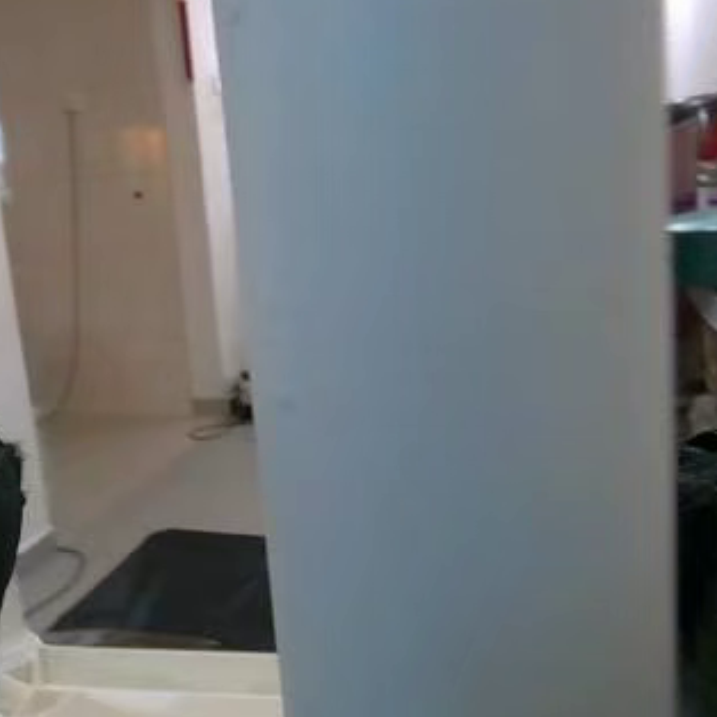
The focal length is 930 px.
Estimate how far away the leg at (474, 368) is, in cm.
7.4
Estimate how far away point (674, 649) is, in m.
0.078
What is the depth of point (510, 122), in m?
0.067
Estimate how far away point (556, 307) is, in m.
0.067
